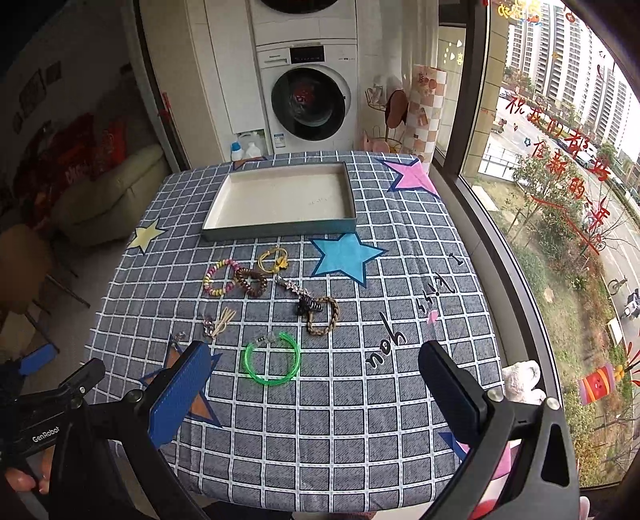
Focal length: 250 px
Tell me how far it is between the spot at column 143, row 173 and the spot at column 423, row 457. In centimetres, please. 159.2 centimetres
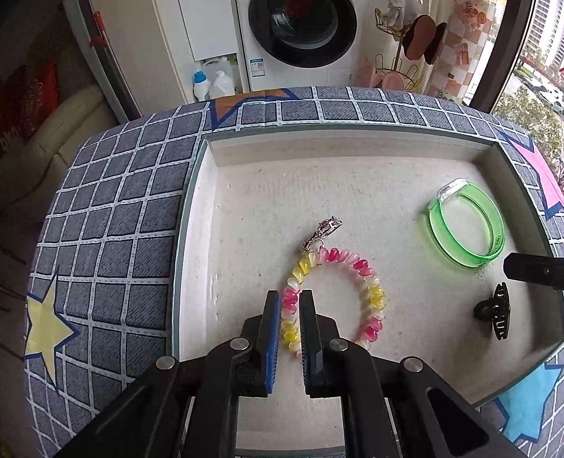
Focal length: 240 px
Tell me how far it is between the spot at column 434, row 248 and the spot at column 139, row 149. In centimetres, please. 31.3 centimetres
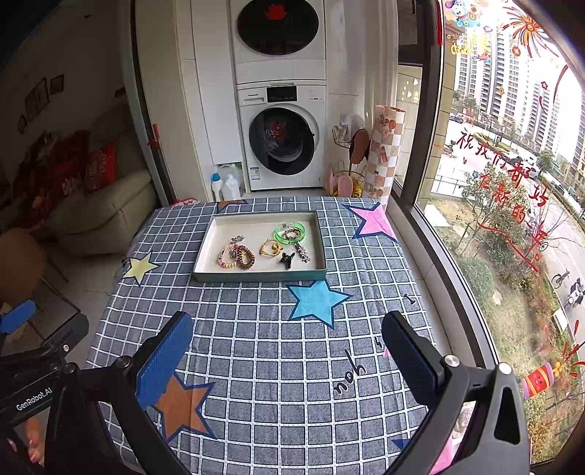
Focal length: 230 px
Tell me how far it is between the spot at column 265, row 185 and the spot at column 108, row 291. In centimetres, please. 141.8 centimetres
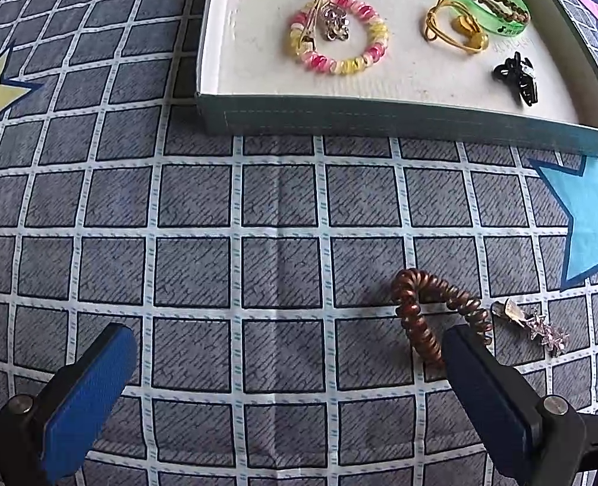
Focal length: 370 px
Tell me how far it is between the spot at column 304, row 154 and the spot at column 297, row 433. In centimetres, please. 13.8 centimetres
